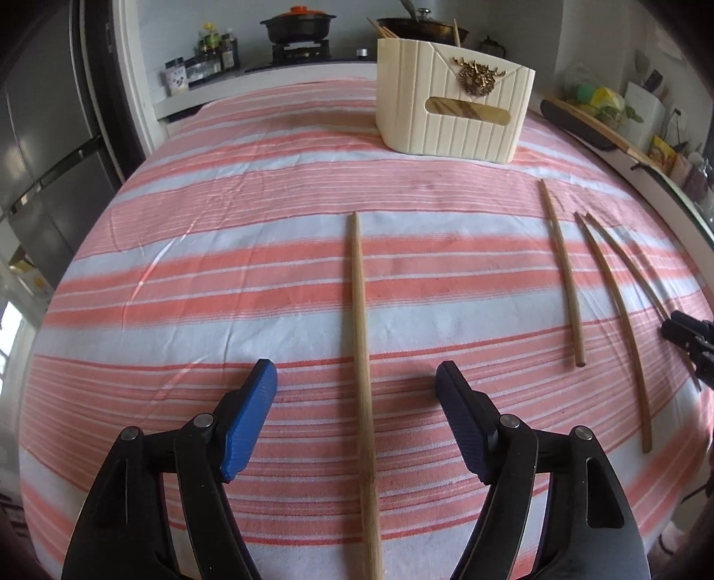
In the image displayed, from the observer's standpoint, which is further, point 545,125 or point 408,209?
point 545,125

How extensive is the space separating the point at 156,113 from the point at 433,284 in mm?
811

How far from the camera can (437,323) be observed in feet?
0.445

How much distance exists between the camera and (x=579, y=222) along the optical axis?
0.663 feet

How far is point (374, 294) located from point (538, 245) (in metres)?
0.139

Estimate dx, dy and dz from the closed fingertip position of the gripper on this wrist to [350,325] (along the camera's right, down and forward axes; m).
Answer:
(-0.002, -0.020, 0.004)

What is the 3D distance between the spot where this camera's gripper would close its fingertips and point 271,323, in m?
0.047

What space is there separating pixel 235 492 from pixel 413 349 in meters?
0.103

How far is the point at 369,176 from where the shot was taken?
8.70 inches

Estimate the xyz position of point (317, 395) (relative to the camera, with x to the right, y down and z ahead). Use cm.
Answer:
(-1.6, 4.3, 11.3)

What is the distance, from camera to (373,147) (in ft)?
0.852

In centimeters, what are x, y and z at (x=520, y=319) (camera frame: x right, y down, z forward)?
(9.4, 1.4, 13.6)

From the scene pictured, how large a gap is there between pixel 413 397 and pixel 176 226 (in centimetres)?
21.1

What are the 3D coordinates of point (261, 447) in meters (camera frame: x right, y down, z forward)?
(-0.038, 0.063, 0.097)

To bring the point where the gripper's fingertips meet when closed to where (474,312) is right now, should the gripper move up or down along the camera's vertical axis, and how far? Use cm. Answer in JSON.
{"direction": "up", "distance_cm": 2.5}

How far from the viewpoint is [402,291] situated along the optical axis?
14.8cm

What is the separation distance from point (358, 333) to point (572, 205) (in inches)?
10.92

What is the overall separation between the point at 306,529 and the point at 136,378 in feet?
0.378

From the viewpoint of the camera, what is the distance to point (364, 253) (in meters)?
0.165

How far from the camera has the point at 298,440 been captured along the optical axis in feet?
0.328

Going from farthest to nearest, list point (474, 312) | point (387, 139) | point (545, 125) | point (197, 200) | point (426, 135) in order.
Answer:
1. point (545, 125)
2. point (387, 139)
3. point (426, 135)
4. point (197, 200)
5. point (474, 312)

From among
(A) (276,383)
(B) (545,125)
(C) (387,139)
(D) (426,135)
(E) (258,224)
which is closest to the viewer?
(A) (276,383)

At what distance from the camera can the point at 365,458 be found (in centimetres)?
9.6

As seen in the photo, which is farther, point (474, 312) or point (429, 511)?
point (474, 312)

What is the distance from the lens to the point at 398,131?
0.241 metres

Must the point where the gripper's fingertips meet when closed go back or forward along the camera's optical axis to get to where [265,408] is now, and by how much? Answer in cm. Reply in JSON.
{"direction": "back", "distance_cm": 3.2}

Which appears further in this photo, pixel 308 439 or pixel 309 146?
pixel 309 146
